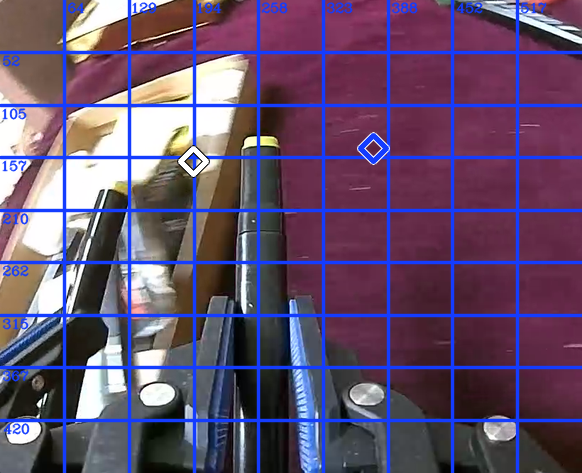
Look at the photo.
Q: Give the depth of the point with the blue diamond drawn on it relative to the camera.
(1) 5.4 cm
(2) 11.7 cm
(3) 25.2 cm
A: 3
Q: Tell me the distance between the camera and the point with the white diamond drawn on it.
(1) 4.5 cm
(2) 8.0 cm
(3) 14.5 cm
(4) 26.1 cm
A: 4
